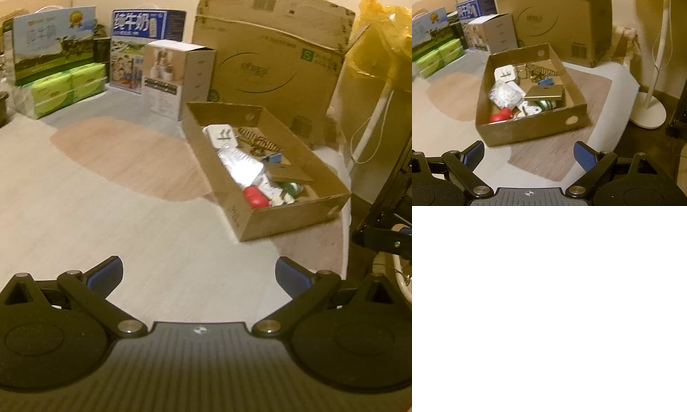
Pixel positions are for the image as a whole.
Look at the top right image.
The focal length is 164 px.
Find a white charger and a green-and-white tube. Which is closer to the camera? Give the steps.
White charger: at (505, 74), depth: about 46.0 cm
Green-and-white tube: at (547, 104), depth: about 36.1 cm
Compare the depths: 36.1 < 46.0
Answer: green-and-white tube
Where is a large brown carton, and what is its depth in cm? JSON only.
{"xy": [556, 17], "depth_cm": 45.3}
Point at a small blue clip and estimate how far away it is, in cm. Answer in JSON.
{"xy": [545, 81], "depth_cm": 44.2}
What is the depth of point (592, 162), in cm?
9.3
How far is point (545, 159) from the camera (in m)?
0.282
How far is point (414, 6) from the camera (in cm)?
124.3
